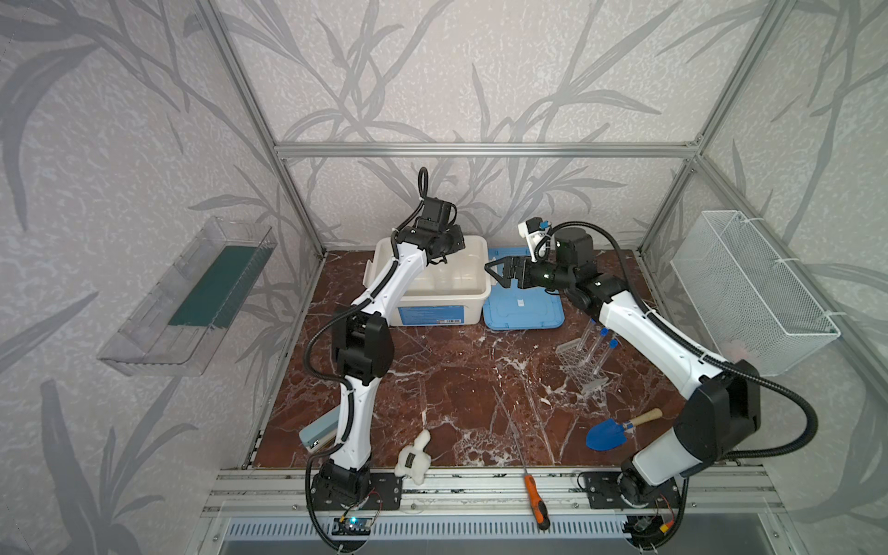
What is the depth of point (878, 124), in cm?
57.1
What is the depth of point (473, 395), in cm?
90.0
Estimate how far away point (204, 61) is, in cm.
74.0
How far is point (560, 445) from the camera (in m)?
0.815
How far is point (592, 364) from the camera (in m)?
0.932
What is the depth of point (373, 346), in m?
0.559
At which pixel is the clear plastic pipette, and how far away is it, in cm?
(514, 427), 84.0 cm
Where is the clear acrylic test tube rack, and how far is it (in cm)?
(576, 356), 94.4 cm
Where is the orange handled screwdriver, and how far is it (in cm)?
(539, 510), 70.6 cm
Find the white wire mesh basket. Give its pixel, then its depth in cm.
(767, 322), 62.7 cm
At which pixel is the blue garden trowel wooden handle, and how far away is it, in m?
(607, 434), 0.841 m
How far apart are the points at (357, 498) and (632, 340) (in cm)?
59.9
